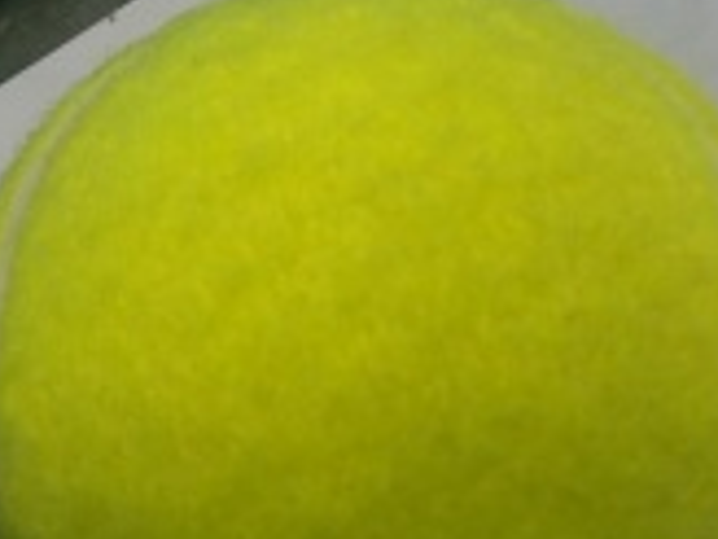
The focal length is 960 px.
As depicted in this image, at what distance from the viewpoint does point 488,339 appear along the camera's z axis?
0.07 meters

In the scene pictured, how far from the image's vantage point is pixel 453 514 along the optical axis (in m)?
0.07

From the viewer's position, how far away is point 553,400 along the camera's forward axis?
67mm

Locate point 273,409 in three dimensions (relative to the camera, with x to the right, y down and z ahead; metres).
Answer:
(-0.006, 0.010, 0.066)

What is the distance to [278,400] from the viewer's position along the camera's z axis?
0.07m

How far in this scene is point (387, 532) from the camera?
66 millimetres

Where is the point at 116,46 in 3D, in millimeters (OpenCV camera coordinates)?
(-72, -66, 275)

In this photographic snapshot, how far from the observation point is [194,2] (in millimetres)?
275

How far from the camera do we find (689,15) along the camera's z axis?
9.01 inches

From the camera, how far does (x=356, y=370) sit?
0.07m

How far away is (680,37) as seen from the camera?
22.7cm

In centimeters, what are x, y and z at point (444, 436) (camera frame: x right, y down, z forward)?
(0.6, 1.1, 6.6)
